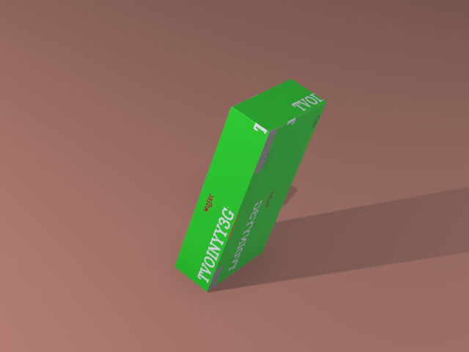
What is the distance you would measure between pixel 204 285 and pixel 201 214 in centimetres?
7.1

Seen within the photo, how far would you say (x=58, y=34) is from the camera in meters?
1.064

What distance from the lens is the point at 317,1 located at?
1.374 m

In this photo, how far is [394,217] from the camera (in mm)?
969

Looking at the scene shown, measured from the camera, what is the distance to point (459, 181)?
1071mm

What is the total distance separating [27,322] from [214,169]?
0.639 ft

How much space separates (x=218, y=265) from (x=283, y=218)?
0.155m

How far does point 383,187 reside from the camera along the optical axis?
3.315ft

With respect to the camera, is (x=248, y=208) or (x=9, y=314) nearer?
(x=9, y=314)

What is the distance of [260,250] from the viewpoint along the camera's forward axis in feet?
2.774

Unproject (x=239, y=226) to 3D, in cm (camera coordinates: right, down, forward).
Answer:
(0.5, 4.3, 75.7)

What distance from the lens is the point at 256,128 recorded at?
2.269ft

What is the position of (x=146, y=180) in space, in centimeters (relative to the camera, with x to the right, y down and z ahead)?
(-8.9, 0.4, 89.1)

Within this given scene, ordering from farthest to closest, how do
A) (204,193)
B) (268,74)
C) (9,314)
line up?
(268,74) > (204,193) > (9,314)

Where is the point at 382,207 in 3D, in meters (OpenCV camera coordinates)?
(0.165, 0.035, 0.977)

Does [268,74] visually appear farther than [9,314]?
Yes

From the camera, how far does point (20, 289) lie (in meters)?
0.726

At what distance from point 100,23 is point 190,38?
11.9 cm

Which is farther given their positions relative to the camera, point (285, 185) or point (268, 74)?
point (268, 74)

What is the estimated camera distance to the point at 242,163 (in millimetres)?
712

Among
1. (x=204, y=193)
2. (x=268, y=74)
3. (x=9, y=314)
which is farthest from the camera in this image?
(x=268, y=74)

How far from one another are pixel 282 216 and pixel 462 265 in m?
0.202

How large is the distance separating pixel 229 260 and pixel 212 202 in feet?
0.229
